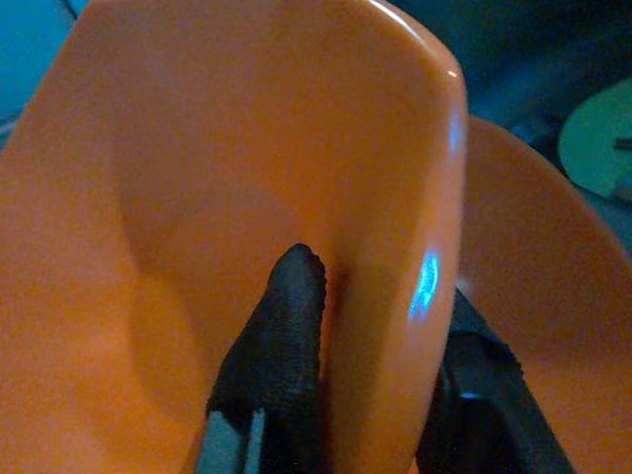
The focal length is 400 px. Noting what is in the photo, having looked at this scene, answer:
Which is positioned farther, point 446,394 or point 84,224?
point 84,224

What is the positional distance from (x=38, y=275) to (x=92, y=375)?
0.151ft

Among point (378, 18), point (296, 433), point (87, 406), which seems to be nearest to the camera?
point (296, 433)

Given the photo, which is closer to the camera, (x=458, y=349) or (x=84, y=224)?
(x=458, y=349)

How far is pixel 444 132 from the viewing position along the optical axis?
0.063m

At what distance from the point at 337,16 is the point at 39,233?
0.147 metres

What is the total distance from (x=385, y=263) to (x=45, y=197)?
155 mm

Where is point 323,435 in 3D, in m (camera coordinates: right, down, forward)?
(0.001, 0.032, 0.065)

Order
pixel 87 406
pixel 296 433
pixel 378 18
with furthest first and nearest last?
pixel 87 406
pixel 378 18
pixel 296 433

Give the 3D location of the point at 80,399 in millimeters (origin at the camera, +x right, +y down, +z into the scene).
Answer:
(-91, 62, 151)

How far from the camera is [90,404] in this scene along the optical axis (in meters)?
0.151

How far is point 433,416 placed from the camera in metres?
0.060

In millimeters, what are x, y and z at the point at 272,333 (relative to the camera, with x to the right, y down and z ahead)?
(-8, 16, 65)

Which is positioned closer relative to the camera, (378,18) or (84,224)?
(378,18)

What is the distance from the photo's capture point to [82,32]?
141 mm

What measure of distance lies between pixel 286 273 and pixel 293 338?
18 mm

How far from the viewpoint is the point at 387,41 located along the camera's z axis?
76 millimetres

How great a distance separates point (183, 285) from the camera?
0.516 feet

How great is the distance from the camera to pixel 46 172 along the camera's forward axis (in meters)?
0.159

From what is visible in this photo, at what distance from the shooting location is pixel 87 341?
16.1 centimetres

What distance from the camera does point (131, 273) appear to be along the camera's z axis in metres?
0.169

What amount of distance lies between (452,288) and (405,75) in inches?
1.57
